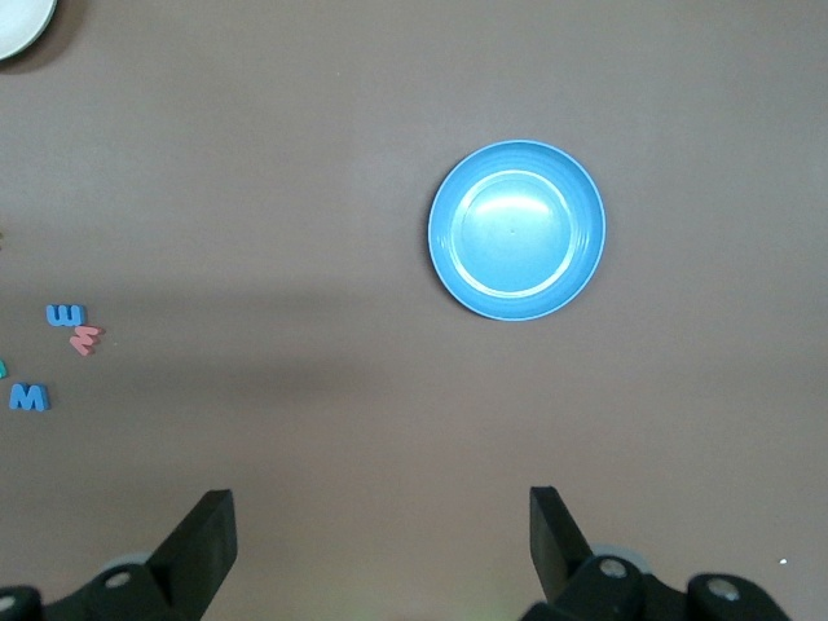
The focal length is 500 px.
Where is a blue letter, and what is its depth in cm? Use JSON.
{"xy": [27, 397], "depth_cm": 57.8}
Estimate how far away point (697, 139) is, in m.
0.56
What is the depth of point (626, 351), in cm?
59.8
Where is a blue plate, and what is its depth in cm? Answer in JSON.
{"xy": [515, 223], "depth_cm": 56.4}
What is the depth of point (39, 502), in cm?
60.4
